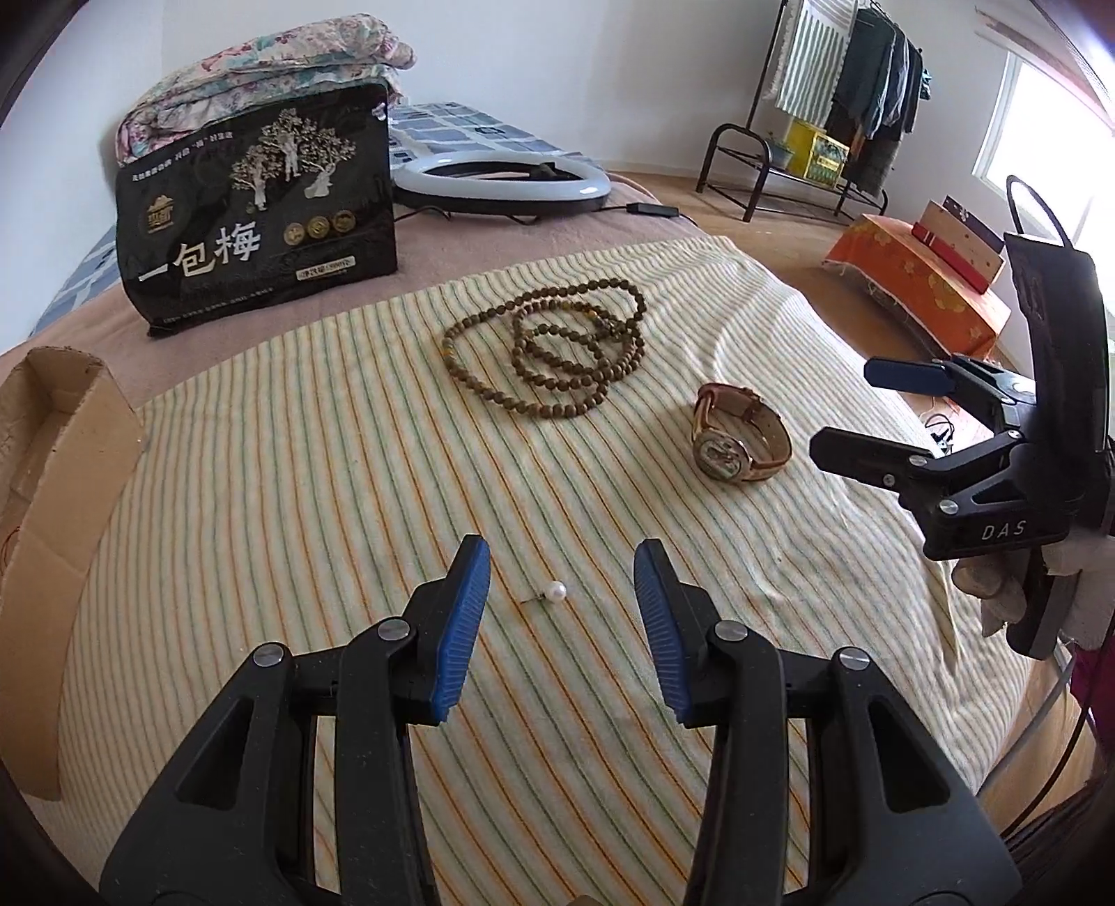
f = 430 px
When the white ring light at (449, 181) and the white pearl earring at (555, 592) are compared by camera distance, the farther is the white ring light.
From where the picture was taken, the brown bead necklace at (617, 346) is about 0.267 m away.
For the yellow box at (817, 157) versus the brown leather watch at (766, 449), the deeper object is the yellow box.
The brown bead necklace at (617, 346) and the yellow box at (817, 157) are 2.116 m apart.
